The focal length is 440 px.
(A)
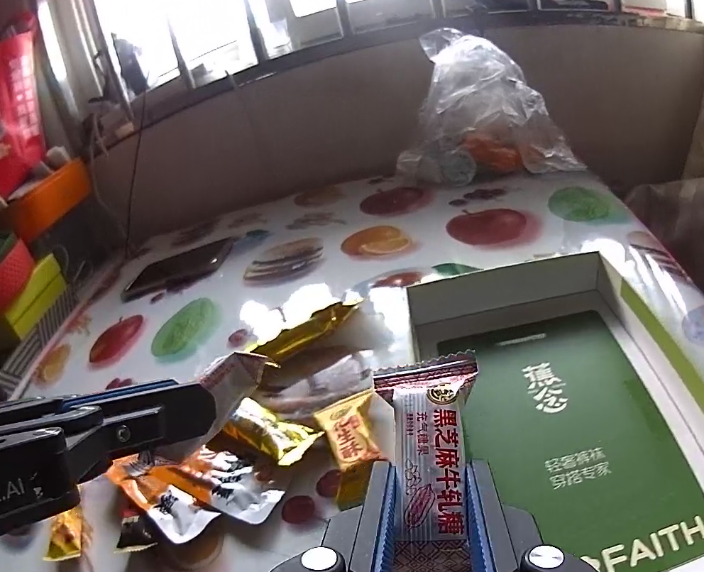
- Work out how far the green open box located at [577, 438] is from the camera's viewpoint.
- 19.9 cm
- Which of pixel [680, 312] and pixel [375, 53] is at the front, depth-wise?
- pixel [680, 312]
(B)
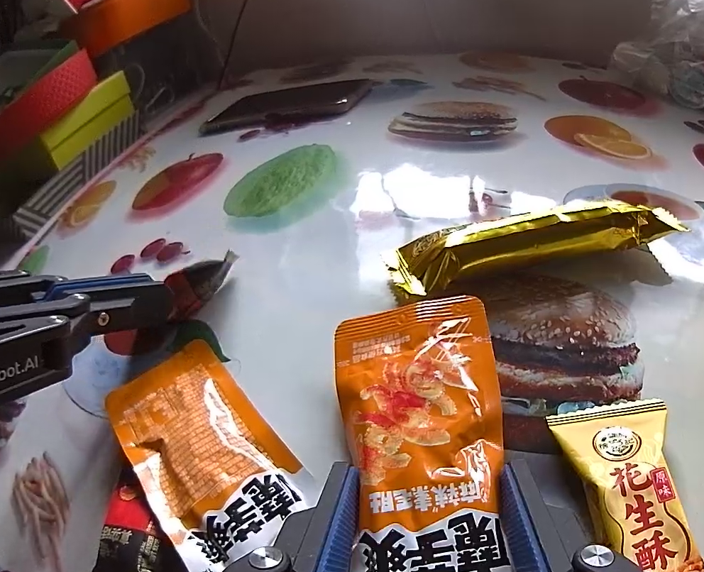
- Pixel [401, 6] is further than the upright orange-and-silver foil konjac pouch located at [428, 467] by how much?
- 37.7 cm
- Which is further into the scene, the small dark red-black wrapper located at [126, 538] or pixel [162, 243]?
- pixel [162, 243]
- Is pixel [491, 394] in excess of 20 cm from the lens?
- no
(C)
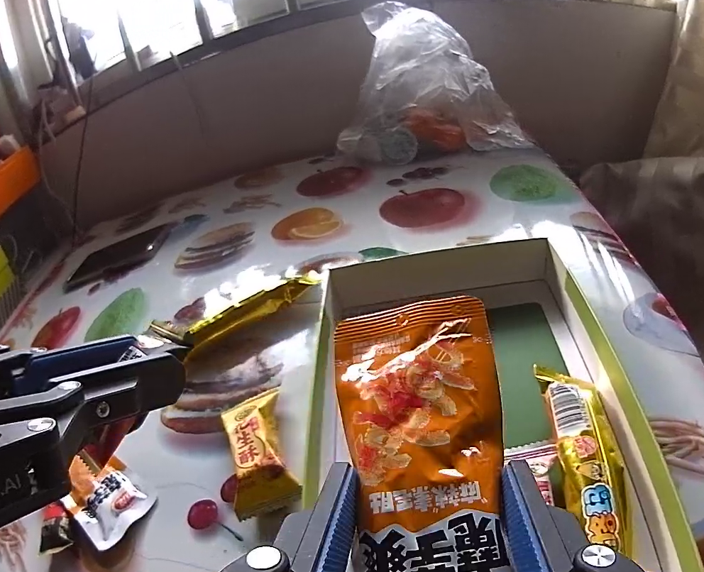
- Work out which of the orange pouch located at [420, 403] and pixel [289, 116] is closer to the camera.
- the orange pouch located at [420, 403]
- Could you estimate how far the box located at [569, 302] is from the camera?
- 23.5 cm
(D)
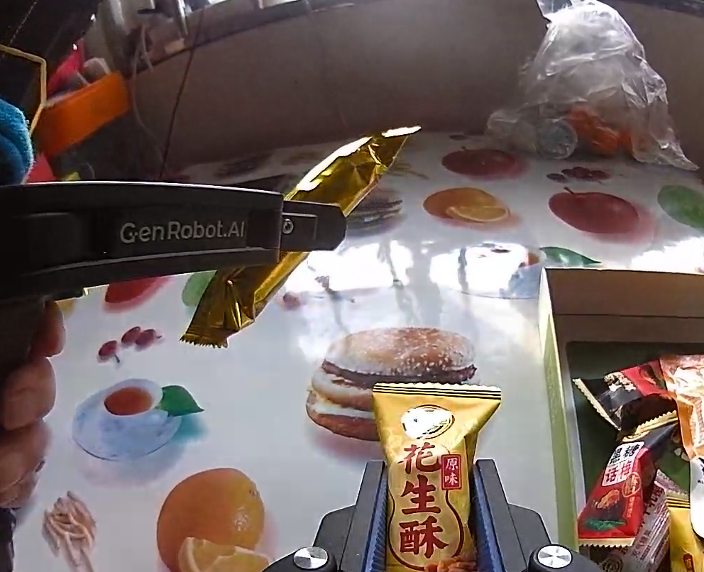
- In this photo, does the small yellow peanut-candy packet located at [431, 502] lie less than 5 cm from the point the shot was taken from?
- no
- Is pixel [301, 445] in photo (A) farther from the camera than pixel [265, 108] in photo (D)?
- no
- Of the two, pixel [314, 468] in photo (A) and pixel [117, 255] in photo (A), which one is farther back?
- pixel [117, 255] in photo (A)
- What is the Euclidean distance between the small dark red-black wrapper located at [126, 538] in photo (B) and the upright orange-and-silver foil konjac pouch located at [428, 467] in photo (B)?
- 10.5 cm
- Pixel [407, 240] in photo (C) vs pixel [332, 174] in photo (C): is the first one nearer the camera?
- yes
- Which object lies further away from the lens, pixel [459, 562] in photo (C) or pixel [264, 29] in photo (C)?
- pixel [264, 29] in photo (C)
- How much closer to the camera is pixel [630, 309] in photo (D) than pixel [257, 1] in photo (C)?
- 34.1 cm
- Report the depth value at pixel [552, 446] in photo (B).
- 12.0 cm
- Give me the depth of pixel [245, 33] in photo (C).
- 57.5 cm
